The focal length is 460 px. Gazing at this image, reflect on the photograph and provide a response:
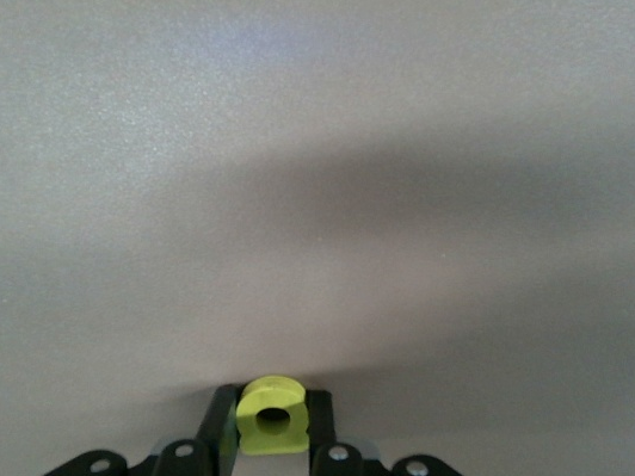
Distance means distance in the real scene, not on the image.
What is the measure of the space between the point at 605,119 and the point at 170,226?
135 millimetres

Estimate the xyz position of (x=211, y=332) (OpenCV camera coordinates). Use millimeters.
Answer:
(-35, 31, 151)

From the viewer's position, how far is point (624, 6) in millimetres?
131

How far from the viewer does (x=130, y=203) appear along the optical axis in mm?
144

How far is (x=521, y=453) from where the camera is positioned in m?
0.158

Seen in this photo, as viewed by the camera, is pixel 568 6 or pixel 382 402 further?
pixel 382 402

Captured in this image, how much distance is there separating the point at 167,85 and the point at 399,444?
13.9 cm

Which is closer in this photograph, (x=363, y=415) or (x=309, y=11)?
(x=309, y=11)

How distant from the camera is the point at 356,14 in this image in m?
0.133

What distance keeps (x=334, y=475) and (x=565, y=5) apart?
0.139 m

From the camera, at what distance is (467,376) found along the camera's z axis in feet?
0.501

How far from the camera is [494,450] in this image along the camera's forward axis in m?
0.157

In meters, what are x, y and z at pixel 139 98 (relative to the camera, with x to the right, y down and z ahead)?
(-0.054, -0.042, 0.138)

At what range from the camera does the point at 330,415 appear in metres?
0.136

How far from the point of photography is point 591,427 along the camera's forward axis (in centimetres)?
15.5

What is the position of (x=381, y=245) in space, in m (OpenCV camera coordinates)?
(0.020, 0.002, 0.145)

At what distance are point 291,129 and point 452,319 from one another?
0.257 ft

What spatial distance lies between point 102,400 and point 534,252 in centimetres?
15.2

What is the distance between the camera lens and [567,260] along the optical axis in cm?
14.5

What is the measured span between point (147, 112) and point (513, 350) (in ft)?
0.452

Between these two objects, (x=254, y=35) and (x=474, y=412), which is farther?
(x=474, y=412)
